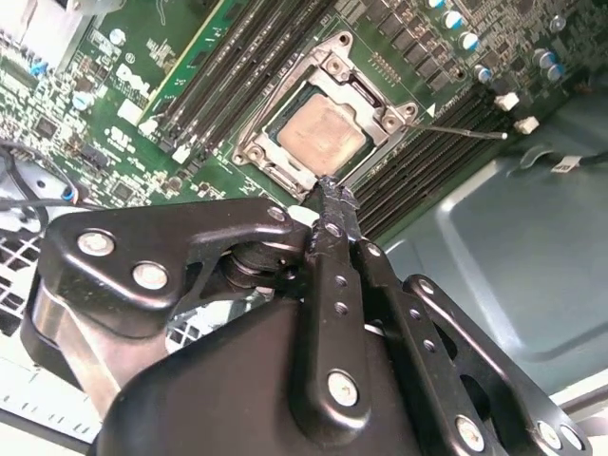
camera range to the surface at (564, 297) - 16cm
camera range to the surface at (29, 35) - 20cm
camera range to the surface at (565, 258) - 17cm
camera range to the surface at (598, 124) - 19cm
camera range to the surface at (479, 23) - 20cm
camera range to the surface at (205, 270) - 9cm
